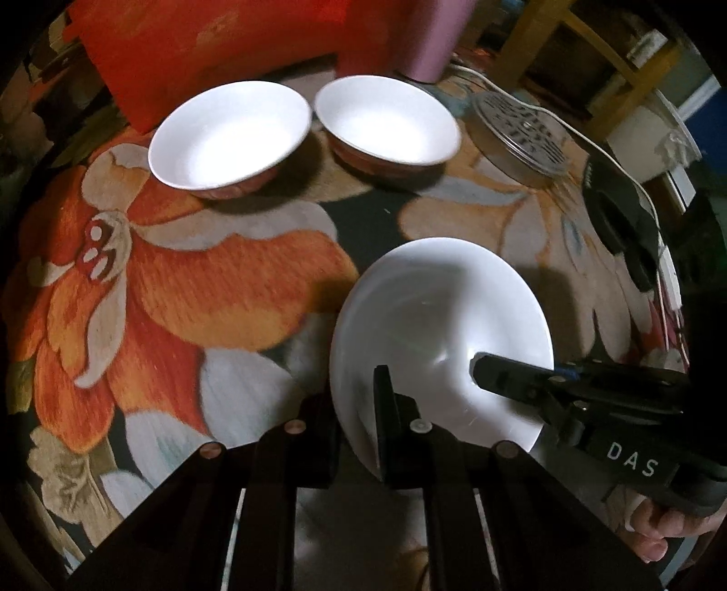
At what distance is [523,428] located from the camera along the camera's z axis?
0.350 feet

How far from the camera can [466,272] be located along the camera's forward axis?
0.128 m

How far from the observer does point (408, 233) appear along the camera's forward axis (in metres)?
0.200

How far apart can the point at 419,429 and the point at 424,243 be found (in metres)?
0.072

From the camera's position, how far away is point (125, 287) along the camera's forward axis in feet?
0.488

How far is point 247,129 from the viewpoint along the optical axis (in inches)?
6.67

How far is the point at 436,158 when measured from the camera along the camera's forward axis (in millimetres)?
168

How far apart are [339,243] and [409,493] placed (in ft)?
0.581

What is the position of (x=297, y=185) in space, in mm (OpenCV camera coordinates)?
(-48, -88, 194)

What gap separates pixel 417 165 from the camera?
0.159m

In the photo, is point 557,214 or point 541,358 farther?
point 557,214

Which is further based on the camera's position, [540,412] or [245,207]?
[245,207]

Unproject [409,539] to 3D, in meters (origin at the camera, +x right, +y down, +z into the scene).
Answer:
(0.034, 0.167, 0.143)

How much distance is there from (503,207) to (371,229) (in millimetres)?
139

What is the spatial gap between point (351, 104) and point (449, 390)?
22.2 centimetres

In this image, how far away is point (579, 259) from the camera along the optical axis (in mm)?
241
